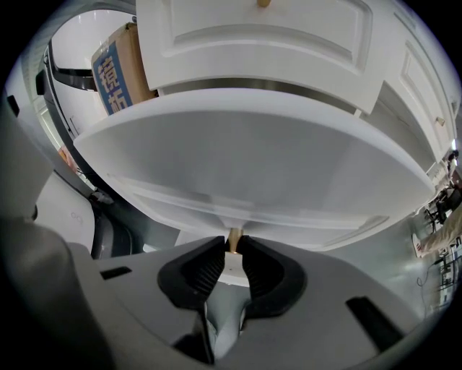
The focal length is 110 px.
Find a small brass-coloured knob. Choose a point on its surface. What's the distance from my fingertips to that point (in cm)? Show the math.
Where the fingertips would meet: at (226, 235), depth: about 10.7 cm
Small brass-coloured knob: at (232, 239), depth: about 10.7 cm
Ahead = object depth - fingertip depth = 10.7 - 10.7 = 0.0 cm
Right of the fingertips: about 0.6 cm
Down from the fingertips: about 0.5 cm
Straight-line distance = sqrt(ahead^2 + right^2 + down^2) = sqrt(0.0^2 + 0.6^2 + 0.5^2) = 0.8 cm
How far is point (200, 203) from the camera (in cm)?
9.9
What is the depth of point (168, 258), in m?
0.06
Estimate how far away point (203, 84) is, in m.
0.13
